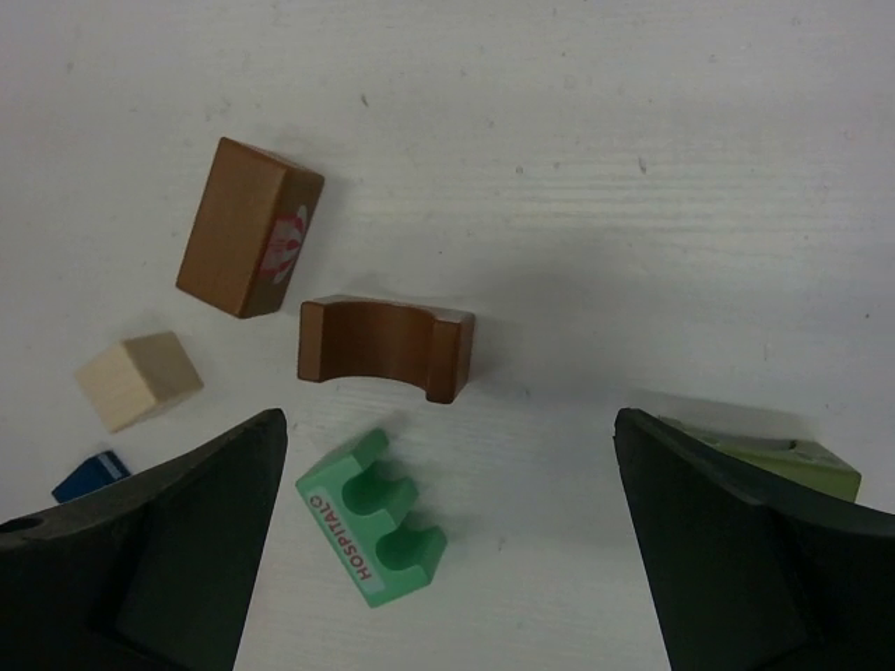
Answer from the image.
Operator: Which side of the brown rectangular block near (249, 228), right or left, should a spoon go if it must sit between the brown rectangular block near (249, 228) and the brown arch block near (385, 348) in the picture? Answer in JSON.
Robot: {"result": "right"}
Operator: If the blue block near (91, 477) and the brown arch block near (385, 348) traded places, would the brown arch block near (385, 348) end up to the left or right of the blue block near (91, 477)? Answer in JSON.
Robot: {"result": "left"}
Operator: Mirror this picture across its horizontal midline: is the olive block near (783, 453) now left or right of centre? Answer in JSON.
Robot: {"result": "right"}
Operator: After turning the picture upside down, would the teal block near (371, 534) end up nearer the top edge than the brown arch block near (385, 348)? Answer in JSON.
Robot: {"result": "yes"}
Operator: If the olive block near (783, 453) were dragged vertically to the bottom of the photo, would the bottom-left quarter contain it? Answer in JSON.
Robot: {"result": "no"}
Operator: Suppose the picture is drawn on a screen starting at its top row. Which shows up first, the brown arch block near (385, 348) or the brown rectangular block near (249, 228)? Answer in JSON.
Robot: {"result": "the brown rectangular block"}
